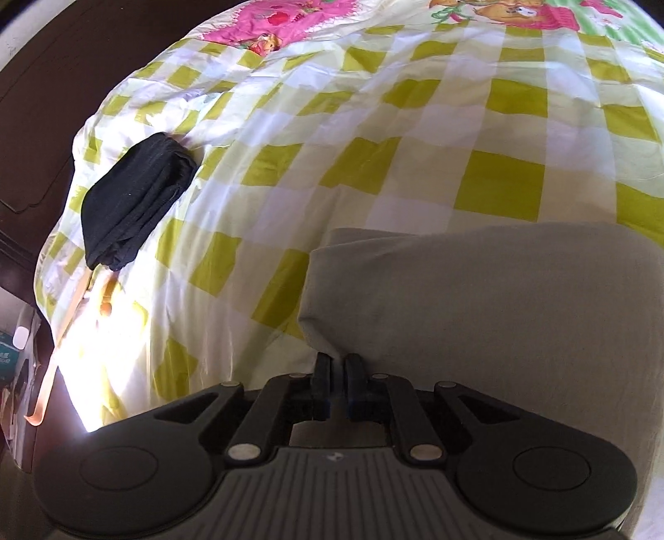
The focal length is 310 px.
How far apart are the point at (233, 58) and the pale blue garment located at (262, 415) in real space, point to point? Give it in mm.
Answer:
Not in frame.
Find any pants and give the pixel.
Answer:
(498, 312)
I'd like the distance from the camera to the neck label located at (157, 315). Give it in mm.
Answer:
Not in this picture.
